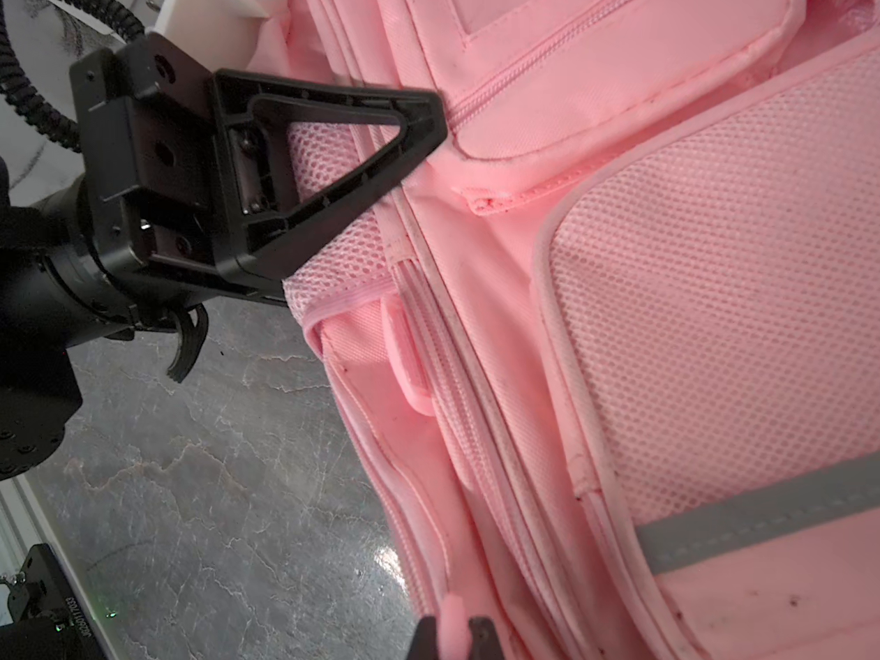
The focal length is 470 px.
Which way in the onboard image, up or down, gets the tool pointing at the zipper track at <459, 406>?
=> Up, in the image.
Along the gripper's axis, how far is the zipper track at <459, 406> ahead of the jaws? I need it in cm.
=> The zipper track at <459, 406> is 6.5 centimetres ahead.
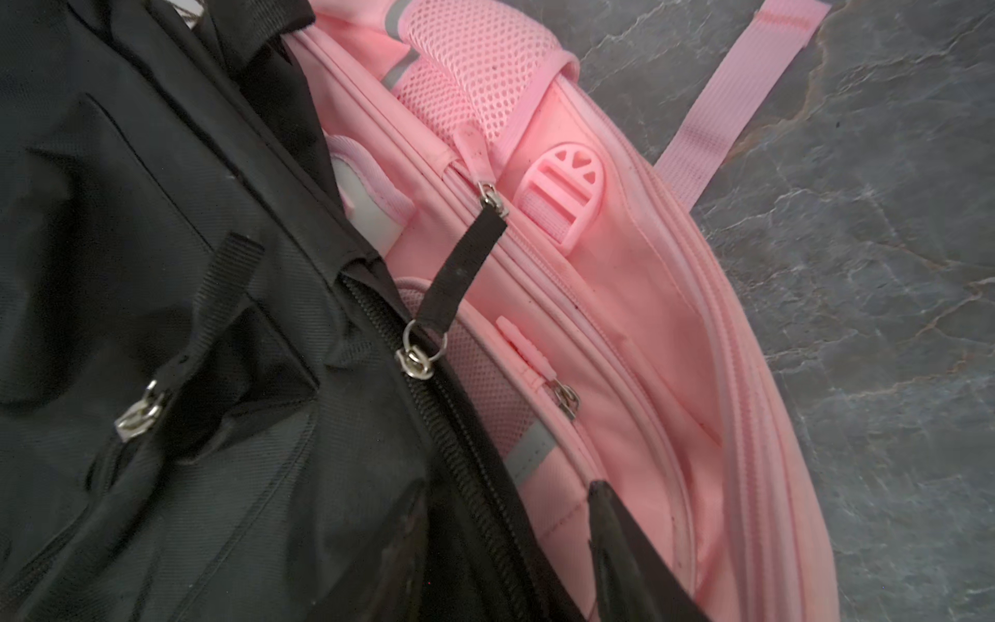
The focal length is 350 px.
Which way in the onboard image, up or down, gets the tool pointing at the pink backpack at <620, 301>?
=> Up, in the image.
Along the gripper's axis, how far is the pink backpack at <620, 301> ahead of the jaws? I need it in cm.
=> The pink backpack at <620, 301> is 6.1 centimetres ahead.
